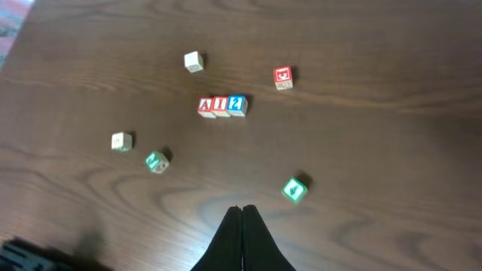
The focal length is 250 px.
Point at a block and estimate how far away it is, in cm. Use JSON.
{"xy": [283, 76], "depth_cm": 43.9}
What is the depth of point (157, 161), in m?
0.467
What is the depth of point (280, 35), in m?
0.499
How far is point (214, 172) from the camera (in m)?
0.459
